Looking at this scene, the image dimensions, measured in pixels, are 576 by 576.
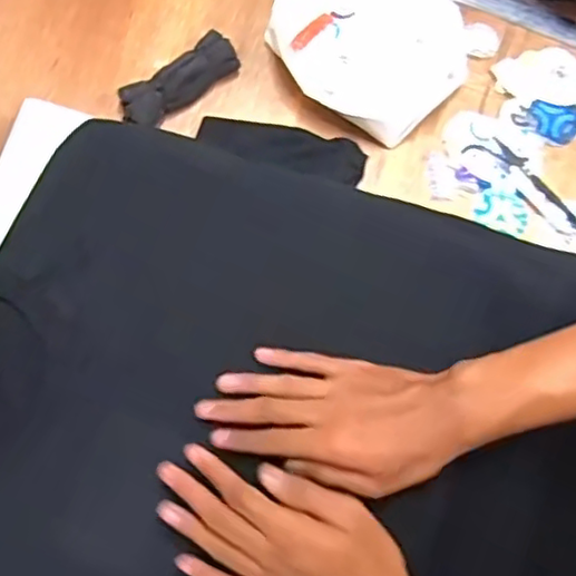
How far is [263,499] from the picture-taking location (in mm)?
477

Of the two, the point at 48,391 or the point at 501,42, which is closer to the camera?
the point at 48,391

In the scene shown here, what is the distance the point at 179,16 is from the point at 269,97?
133mm

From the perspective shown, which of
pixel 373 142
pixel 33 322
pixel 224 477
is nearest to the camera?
pixel 224 477

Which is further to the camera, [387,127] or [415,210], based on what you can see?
[387,127]

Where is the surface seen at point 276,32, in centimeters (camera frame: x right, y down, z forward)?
(-1.2, -25.8, 68.9)

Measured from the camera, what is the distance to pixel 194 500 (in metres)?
0.489

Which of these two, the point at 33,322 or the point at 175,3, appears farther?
the point at 175,3

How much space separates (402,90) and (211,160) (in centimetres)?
22.7

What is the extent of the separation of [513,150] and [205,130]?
12.22 inches

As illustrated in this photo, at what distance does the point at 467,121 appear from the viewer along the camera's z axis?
2.309 feet

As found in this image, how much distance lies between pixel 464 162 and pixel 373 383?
0.964 ft

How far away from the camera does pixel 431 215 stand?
58.3 centimetres

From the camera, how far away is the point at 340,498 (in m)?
0.486

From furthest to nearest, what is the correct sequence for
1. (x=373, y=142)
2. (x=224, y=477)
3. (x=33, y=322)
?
1. (x=373, y=142)
2. (x=33, y=322)
3. (x=224, y=477)

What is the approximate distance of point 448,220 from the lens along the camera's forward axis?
58.4cm

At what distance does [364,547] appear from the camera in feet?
1.525

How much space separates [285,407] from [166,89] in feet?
1.134

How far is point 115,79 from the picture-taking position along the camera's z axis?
0.705m

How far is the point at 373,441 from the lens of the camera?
0.488m

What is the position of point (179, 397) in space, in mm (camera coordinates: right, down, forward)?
(-85, 85, 540)

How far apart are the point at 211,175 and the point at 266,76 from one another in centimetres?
16.8

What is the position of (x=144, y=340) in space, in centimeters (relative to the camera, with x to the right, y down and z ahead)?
(-11.5, 4.2, 54.9)
